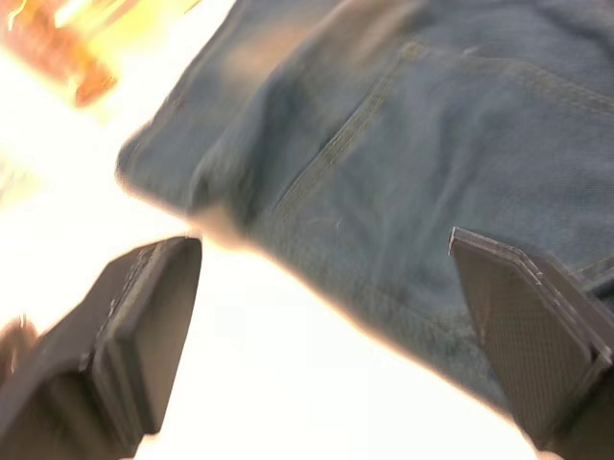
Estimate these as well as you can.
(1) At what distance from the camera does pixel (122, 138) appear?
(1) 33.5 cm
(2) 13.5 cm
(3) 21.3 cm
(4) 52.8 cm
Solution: (1) 33.5 cm
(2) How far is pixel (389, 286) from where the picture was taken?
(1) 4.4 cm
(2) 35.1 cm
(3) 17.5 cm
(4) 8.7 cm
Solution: (3) 17.5 cm
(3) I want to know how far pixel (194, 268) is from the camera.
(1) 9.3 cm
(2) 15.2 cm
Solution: (1) 9.3 cm
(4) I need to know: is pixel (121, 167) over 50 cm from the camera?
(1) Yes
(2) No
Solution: (2) No
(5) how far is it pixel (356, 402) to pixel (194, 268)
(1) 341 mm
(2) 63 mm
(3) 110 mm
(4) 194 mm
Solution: (3) 110 mm
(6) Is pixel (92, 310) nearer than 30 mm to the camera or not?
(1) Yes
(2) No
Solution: (2) No
